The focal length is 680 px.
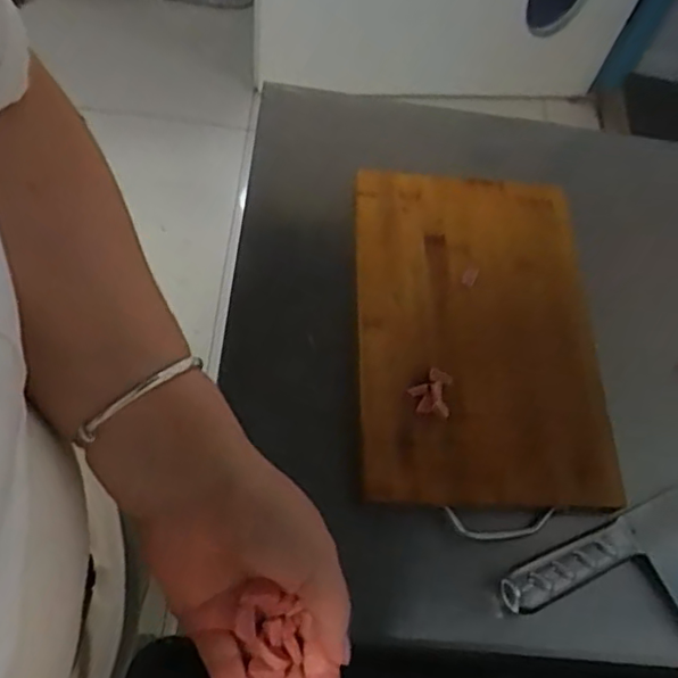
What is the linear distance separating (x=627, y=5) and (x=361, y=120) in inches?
46.73

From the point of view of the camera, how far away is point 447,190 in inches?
23.29

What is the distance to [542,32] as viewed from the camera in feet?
5.030

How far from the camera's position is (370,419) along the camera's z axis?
50.8 centimetres

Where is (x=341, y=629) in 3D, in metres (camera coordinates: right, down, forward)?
(0.001, 0.139, 0.326)

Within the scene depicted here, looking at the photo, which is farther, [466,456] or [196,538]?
[466,456]

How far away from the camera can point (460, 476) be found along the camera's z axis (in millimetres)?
493

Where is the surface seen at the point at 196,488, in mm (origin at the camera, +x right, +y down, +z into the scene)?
(-62, 65, 298)

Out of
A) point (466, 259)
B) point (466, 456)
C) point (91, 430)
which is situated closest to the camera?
point (91, 430)

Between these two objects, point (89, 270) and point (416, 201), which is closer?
point (89, 270)

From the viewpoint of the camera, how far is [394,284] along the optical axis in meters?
0.547

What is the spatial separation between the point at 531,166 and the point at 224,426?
1.721ft

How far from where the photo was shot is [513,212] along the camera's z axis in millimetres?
592

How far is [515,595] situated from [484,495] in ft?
0.234

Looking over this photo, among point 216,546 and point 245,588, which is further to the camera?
point 245,588

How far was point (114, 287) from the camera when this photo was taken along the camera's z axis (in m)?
0.308

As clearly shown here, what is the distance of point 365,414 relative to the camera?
511mm

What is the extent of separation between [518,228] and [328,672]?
0.399 meters

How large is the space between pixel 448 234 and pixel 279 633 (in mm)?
358

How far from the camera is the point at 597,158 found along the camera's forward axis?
70.4cm

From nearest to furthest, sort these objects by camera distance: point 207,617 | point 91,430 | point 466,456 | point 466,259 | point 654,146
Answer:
point 91,430
point 207,617
point 466,456
point 466,259
point 654,146

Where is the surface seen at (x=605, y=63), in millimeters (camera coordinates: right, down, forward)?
(675, -698, 1733)

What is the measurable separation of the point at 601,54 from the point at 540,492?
58.75 inches
